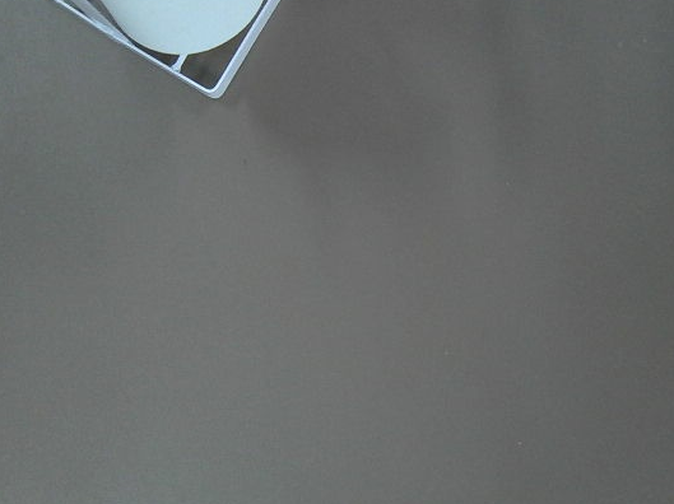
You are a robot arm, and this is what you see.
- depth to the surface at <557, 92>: 13.7 inches
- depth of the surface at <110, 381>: 14.0 inches
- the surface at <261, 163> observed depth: 13.9 inches
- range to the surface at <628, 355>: 13.6 inches
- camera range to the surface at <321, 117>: 13.9 inches
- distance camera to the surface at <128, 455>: 13.9 inches
